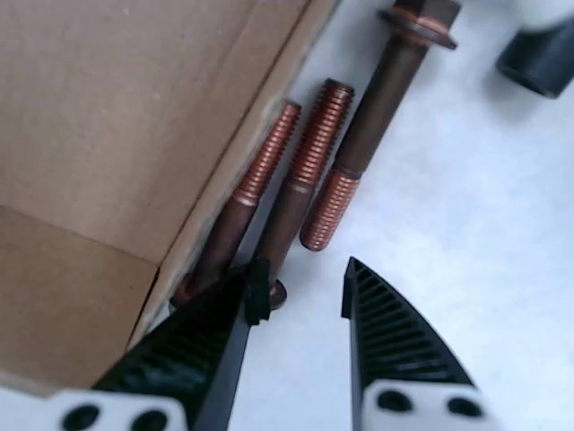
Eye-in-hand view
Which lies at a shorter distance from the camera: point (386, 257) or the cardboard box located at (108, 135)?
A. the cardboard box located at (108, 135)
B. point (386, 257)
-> A.
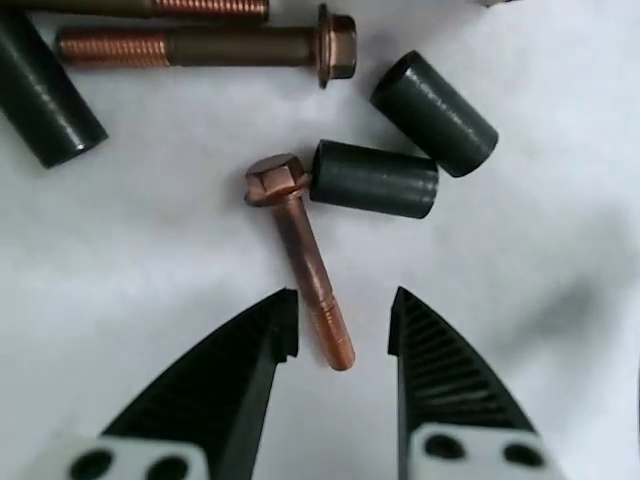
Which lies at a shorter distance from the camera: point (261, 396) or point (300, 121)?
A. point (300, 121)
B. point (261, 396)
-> B.
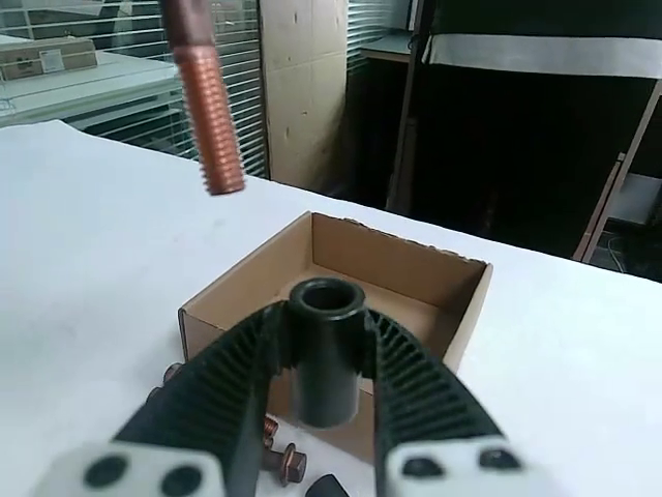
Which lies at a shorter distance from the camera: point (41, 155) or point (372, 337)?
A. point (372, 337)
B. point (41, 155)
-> A.
